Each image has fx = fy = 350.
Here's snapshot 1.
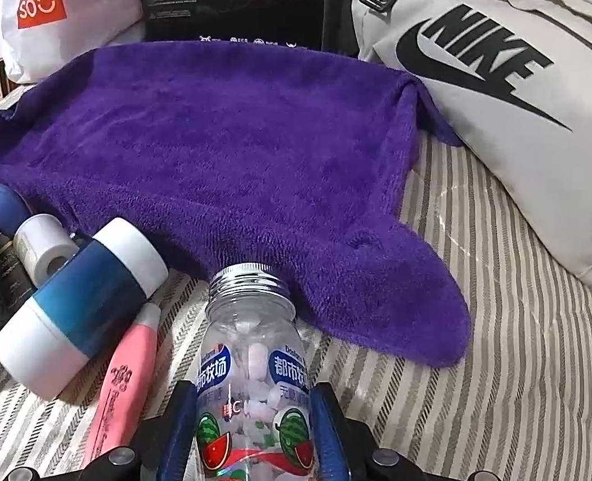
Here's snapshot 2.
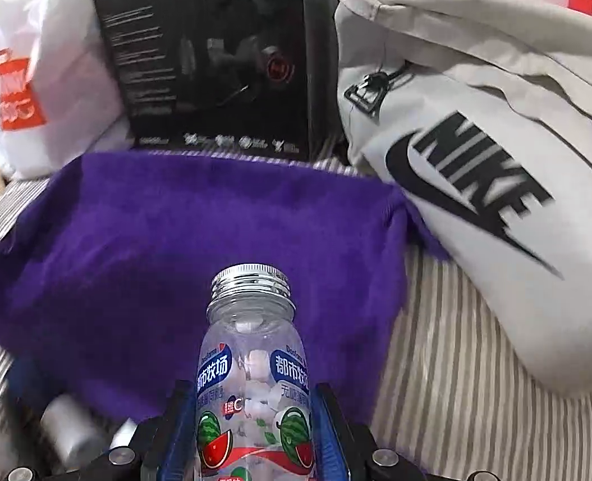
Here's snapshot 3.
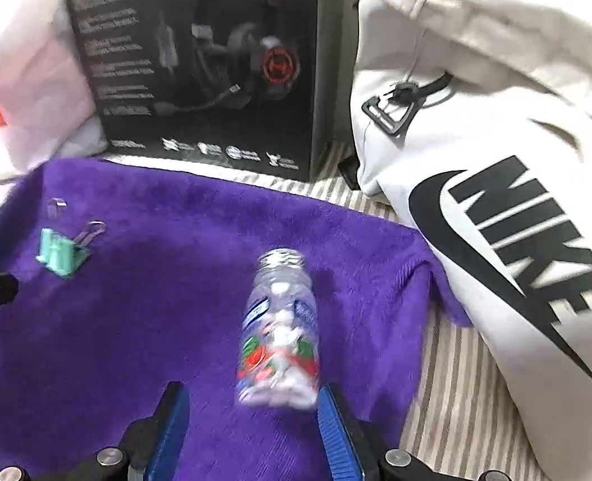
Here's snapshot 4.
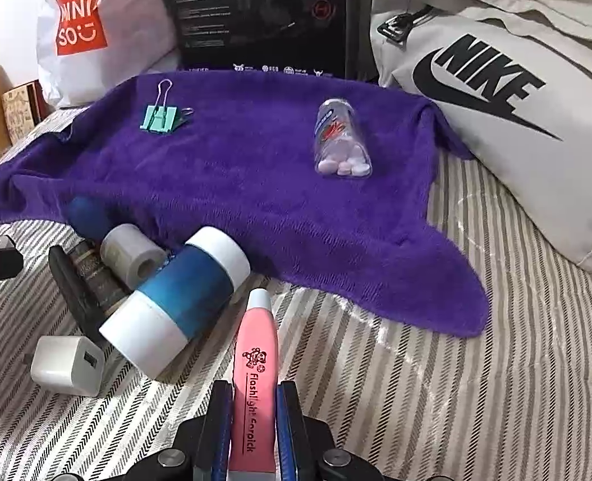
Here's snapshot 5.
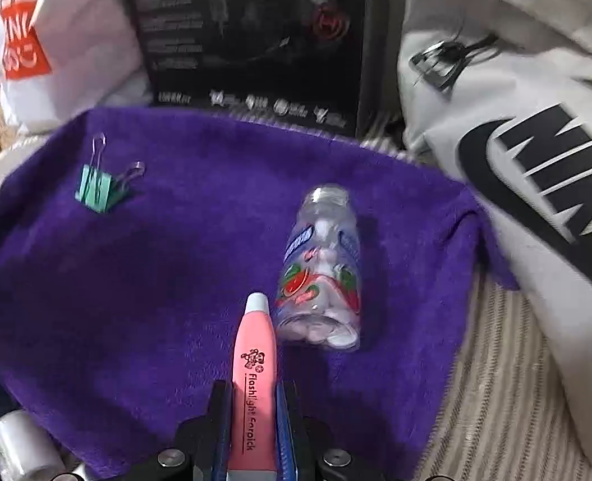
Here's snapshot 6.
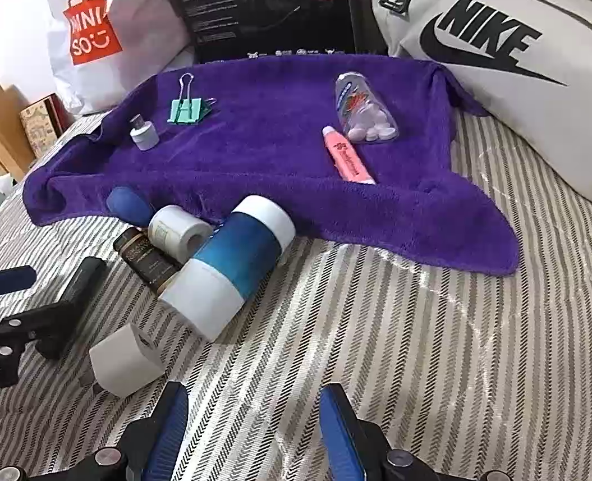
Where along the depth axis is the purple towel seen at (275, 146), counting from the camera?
Approx. 264 mm

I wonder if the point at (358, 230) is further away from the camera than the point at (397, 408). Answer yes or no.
Yes

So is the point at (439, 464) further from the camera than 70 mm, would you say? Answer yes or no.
Yes

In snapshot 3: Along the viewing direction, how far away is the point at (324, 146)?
Approx. 289 mm

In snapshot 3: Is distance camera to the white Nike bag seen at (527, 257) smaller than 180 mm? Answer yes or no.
Yes

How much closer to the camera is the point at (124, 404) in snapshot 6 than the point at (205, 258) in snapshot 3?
68 mm

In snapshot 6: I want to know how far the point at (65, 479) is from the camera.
Approx. 55 mm

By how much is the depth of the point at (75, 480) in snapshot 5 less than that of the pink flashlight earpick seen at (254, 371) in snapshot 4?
63 mm

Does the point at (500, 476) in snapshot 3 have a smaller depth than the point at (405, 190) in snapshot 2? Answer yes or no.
Yes

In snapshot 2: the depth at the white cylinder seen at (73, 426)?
Approx. 134 mm

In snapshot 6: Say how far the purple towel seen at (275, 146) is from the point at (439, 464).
Approx. 235 mm

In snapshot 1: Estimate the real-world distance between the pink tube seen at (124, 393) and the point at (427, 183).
Approx. 200 mm

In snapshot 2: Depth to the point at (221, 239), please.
Approx. 257 mm

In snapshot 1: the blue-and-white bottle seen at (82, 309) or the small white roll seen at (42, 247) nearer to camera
The blue-and-white bottle

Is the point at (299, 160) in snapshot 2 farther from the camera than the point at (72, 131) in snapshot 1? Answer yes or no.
Yes

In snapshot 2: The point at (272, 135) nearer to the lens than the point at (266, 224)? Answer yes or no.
No

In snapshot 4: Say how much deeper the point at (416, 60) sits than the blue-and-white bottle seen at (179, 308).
Approx. 128 mm

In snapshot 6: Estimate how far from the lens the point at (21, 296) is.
Approx. 219 mm

